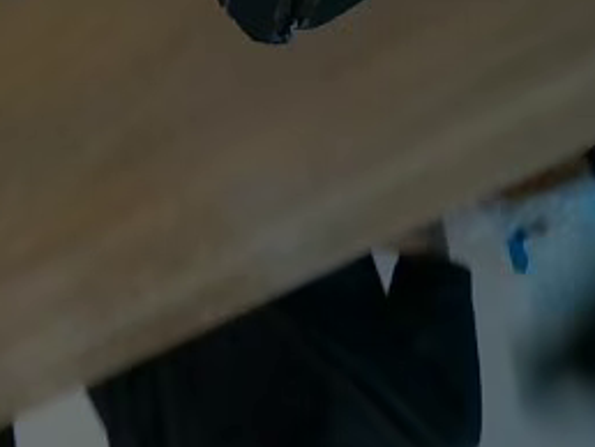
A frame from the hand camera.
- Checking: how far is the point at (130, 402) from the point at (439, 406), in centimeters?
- The distance is about 34.7 cm.
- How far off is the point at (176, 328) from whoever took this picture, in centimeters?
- Around 74.2 cm.
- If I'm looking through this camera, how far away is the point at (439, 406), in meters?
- Approximately 1.009 m.
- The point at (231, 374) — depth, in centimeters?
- Depth: 103.8 cm.
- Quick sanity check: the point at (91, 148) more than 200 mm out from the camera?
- Yes.
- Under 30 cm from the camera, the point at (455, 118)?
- No.
